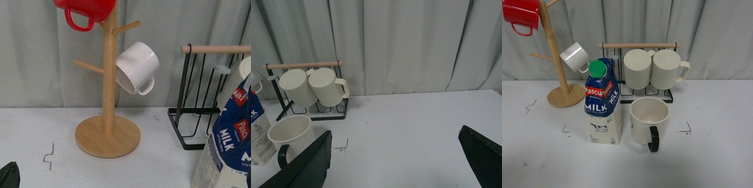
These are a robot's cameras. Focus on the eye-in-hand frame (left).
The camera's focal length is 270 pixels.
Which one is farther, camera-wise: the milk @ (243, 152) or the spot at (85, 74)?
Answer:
The spot at (85, 74)
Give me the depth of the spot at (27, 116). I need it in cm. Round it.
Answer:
58 cm
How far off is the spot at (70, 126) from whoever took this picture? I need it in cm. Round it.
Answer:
56 cm
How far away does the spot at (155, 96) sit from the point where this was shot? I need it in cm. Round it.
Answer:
62 cm
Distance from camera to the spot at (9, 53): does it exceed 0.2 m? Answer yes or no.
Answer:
Yes
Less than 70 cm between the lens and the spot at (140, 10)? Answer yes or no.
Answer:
Yes
